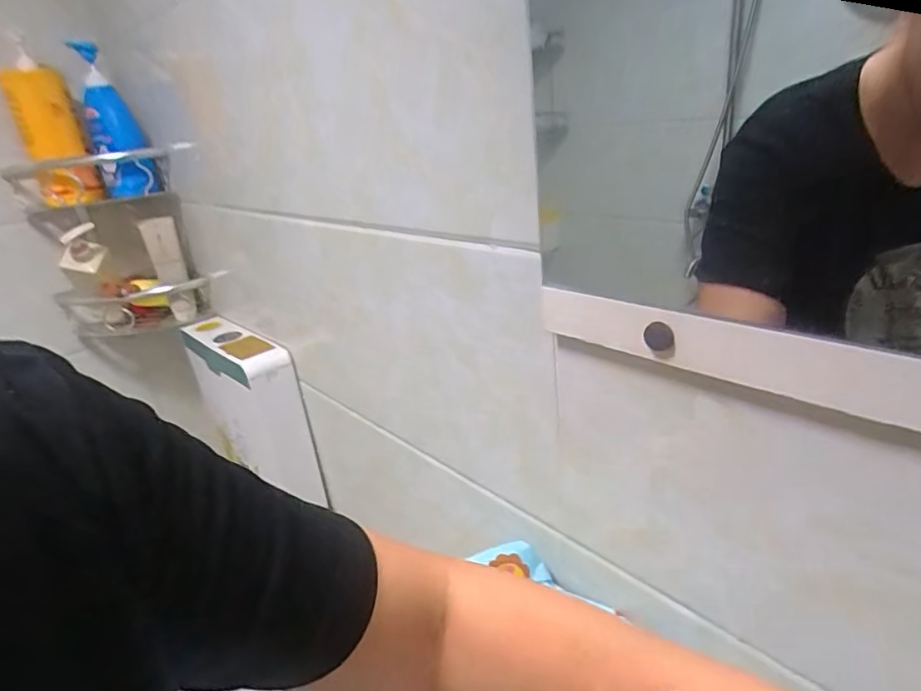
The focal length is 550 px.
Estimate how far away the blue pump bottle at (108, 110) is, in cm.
106.5
